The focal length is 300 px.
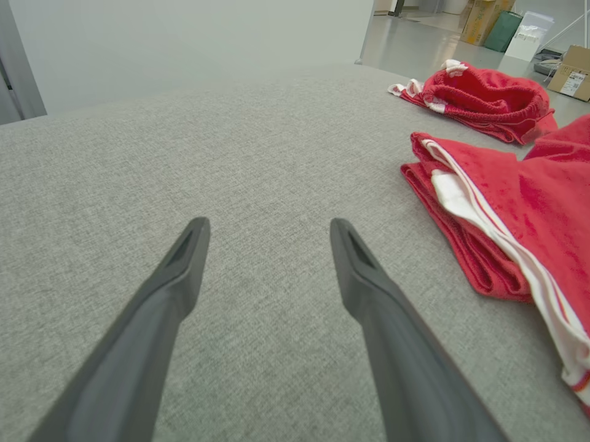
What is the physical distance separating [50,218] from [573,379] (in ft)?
0.890

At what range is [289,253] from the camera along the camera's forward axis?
16.2 cm

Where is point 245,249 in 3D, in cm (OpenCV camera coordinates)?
(-2.6, 1.5, 15.8)

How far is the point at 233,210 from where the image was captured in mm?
177

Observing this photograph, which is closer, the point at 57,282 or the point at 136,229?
the point at 57,282

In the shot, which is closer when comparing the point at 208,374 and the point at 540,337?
the point at 208,374

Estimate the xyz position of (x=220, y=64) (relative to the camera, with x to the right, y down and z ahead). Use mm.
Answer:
(-170, -365, 662)

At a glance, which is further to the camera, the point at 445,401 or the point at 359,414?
the point at 359,414

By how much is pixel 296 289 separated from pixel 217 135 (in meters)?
0.154

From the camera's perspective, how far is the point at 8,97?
0.418 metres

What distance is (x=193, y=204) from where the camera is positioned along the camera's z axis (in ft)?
0.573

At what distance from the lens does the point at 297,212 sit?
0.186m

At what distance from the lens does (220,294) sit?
0.447 feet

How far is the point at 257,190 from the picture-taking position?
194 millimetres

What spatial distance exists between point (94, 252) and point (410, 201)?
202mm

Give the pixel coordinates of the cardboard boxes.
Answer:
[581,67]

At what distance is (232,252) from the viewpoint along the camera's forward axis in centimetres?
15.4

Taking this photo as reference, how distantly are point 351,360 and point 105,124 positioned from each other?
25.4 centimetres
